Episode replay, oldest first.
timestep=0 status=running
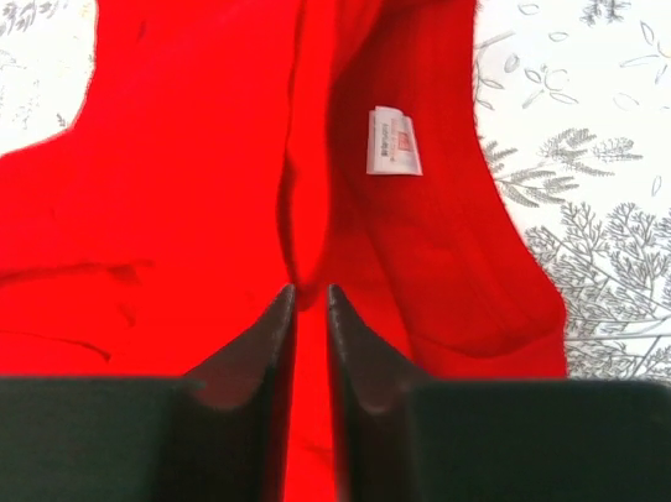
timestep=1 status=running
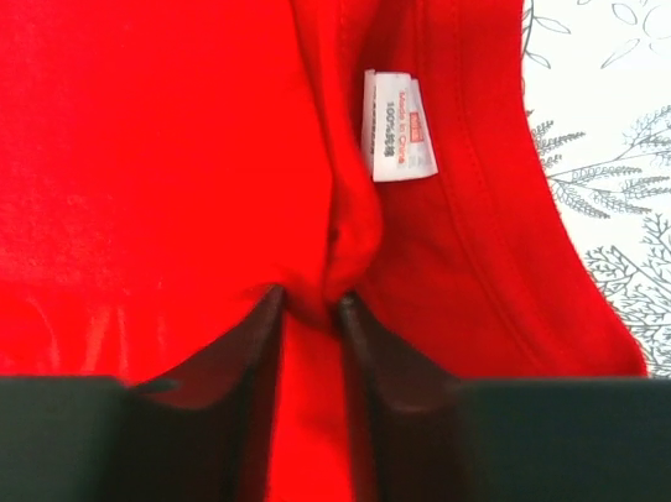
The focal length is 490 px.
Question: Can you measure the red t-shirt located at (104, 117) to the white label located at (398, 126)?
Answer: The distance is about 3.3 in.

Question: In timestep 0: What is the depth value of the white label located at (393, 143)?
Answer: Somewhere near 7.7 in.

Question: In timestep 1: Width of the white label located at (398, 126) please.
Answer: About 0.7 in.

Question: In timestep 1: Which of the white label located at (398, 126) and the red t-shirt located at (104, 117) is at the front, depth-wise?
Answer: The white label, it seems.

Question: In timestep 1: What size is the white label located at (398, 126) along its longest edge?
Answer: Best guess, 1.1 in.

